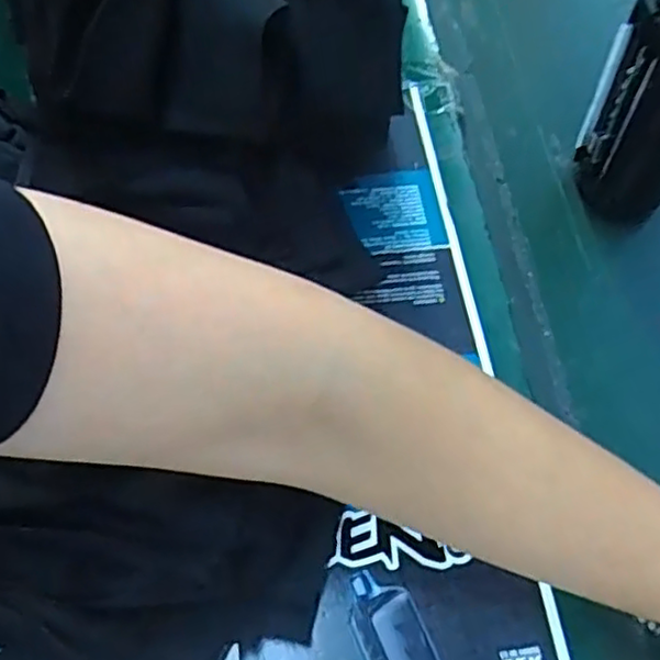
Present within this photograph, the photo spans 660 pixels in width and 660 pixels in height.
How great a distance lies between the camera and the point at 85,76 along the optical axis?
324 mm

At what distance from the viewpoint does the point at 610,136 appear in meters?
0.42

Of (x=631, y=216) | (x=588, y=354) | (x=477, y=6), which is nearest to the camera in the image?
(x=588, y=354)

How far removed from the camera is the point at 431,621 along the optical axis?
33.0 cm

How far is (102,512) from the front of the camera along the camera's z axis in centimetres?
29.6

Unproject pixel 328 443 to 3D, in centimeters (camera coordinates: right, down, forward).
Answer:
(0.0, 3.8, 24.4)

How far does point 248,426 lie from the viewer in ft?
0.75

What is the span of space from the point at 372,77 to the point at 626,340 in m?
0.21

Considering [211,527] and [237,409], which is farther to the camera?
[211,527]

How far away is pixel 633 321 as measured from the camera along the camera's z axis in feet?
1.38

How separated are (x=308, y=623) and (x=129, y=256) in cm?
19.6

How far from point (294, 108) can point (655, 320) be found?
0.24m

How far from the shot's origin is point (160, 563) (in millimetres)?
292

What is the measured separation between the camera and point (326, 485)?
0.27 meters

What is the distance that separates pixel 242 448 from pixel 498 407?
3.54 inches

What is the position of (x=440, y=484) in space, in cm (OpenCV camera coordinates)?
(3.9, 5.5, 25.9)

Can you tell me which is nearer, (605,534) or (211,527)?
(605,534)

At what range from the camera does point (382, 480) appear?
259mm

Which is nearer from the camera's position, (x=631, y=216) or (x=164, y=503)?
(x=164, y=503)

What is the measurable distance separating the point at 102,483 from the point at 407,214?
0.24 metres

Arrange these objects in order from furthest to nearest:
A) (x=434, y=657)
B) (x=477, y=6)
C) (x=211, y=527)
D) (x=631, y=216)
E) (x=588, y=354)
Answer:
(x=477, y=6) → (x=631, y=216) → (x=588, y=354) → (x=434, y=657) → (x=211, y=527)

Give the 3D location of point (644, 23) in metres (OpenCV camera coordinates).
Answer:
(0.157, -0.153, 0.364)

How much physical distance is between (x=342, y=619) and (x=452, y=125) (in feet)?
1.03
